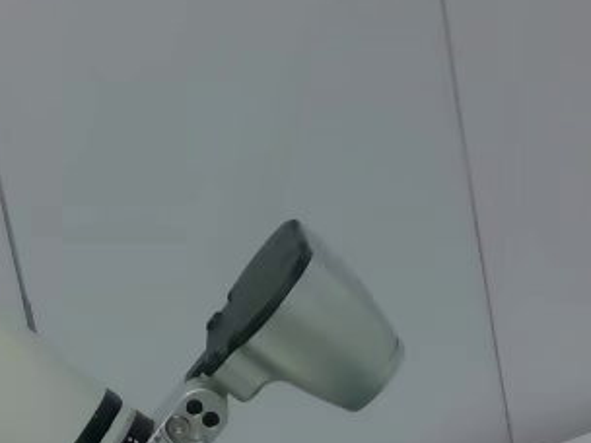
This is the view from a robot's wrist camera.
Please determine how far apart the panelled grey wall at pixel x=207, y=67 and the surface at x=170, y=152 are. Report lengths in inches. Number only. 2.6
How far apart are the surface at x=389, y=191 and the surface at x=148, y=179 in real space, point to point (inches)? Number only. 7.7
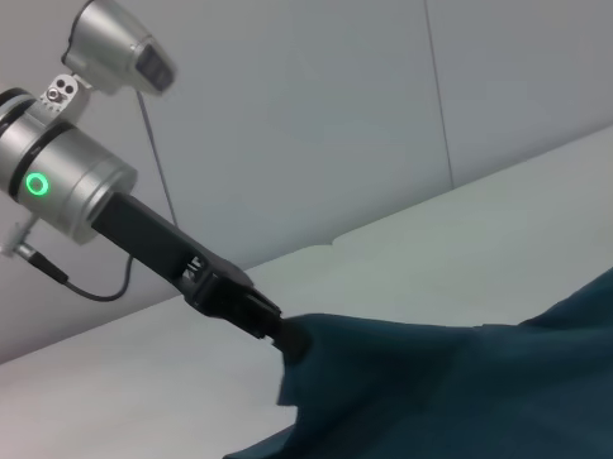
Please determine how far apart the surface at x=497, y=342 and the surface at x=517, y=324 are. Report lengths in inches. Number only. 1.9
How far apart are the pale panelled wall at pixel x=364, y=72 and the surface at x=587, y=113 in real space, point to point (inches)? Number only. 14.9
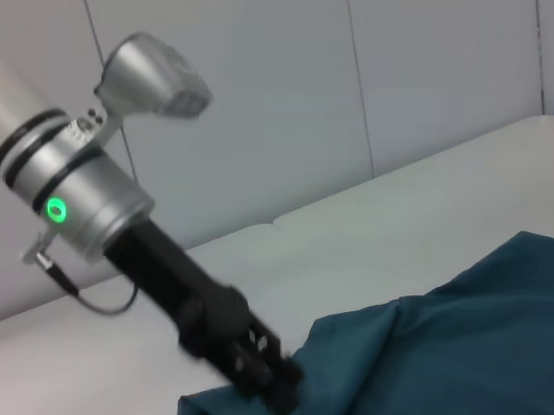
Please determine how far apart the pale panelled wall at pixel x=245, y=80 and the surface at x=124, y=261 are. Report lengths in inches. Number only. 19.7
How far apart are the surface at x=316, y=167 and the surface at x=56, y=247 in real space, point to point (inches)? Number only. 15.3
